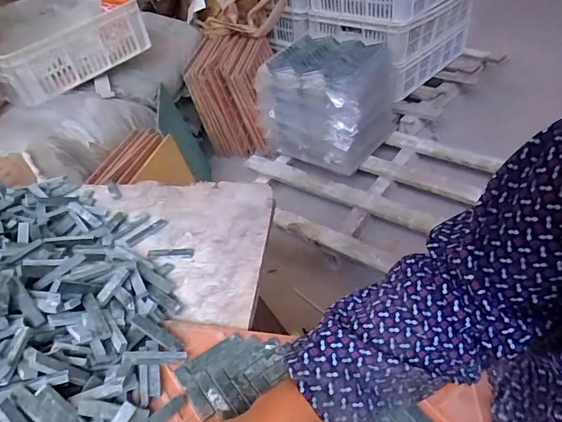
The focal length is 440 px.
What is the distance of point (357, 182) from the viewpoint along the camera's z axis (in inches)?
52.40

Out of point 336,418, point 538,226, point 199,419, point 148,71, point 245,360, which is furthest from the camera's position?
point 148,71

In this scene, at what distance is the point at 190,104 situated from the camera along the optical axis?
5.326ft

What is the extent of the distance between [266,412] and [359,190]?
0.99m

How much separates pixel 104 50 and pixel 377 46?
79.7 cm

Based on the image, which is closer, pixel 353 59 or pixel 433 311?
pixel 433 311

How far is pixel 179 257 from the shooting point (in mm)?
600

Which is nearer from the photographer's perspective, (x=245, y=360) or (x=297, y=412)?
(x=297, y=412)

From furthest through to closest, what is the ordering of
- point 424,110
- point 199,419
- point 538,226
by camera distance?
1. point 424,110
2. point 199,419
3. point 538,226

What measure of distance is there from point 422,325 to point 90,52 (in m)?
1.24

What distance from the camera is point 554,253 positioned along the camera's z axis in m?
0.30

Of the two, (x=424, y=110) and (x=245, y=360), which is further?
(x=424, y=110)

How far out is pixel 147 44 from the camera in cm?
139.4

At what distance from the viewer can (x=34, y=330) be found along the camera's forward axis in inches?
18.11

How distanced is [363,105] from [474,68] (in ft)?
2.52

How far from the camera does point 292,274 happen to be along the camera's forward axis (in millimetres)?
1189

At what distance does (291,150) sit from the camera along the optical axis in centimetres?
145.2

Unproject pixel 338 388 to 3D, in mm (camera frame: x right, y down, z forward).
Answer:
(44, 136, 338)

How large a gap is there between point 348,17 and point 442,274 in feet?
4.67

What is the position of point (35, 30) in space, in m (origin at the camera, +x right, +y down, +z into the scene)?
(-0.838, -0.617, 1.509)

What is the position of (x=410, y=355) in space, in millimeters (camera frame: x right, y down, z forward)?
(105, 117, 358)

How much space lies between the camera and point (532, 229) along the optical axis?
30.6 centimetres

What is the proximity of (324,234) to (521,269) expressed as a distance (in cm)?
83.1
